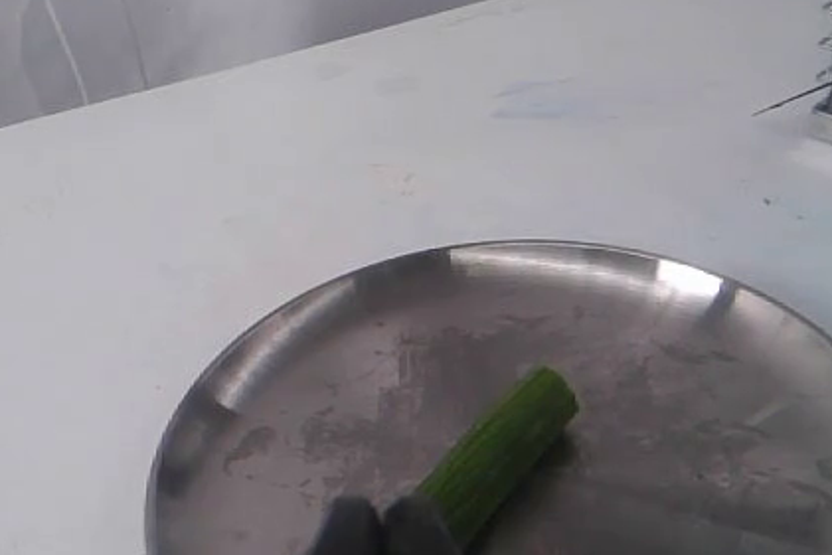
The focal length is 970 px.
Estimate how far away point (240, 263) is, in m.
0.484
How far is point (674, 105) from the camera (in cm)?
57.6
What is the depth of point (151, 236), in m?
0.520
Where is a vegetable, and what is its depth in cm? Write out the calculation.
Pixel: (504, 443)
Edges: (472, 427), (527, 475)
Span in pixels = √((527 − 472)² + (475 − 427)²) = 73 px
Real span ≈ 2.5 cm
Distance from the camera = focal length × real span ÷ span in pixels = 970 × 2.5 ÷ 73 = 33.2 cm
